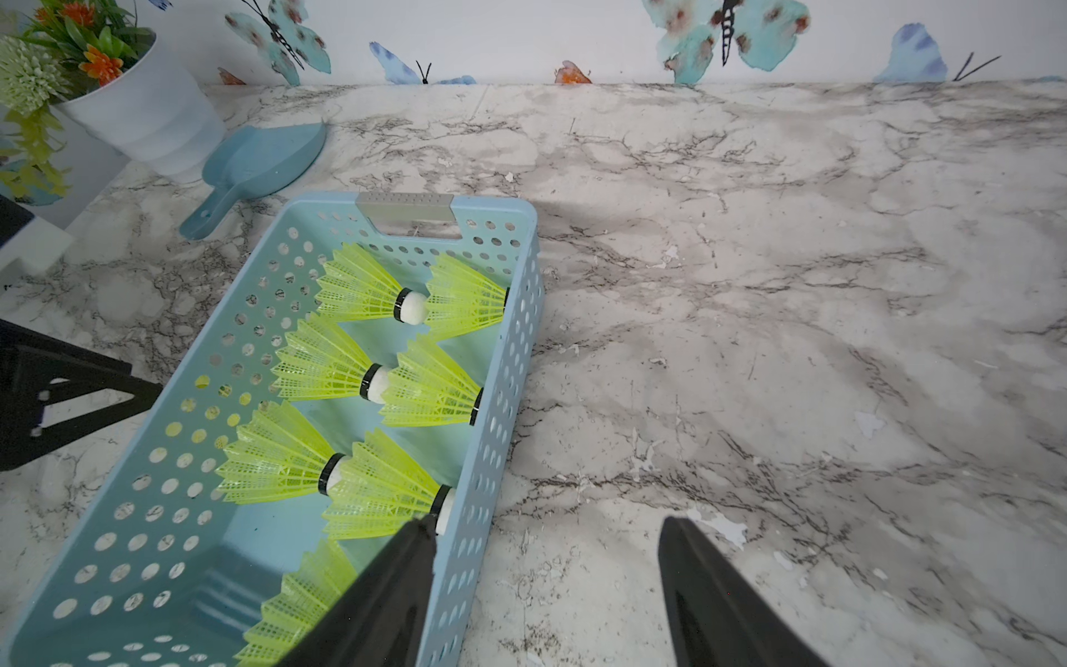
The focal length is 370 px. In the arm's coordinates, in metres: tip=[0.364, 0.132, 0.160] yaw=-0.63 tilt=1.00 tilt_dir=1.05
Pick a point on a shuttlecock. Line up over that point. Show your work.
Shuttlecock: at (361, 293)
Going straight down, the gripper lands at: (579, 556)
Error right in the picture ≈ -0.157 m
Error up in the picture ≈ 0.164 m
Picture right, in the arm's axes = (cos(yaw), sin(yaw)) = (cos(-0.63), sin(-0.63)) = (0.808, -0.589)
Picture up, in the arm's axes = (-sin(yaw), cos(yaw)) = (0.589, 0.808)
Move = error right × picture right + error up × picture up = -0.157 × (0.808, -0.589) + 0.164 × (0.589, 0.808) = (-0.030, 0.225) m
Goal = tip + move = (0.364, 0.132) + (-0.030, 0.225) = (0.334, 0.357) m
Distance to move = √((-0.030)² + 0.225²) = 0.227 m
Lined up before moving (within 0.02 m)? 0.227 ≥ 0.02, so no
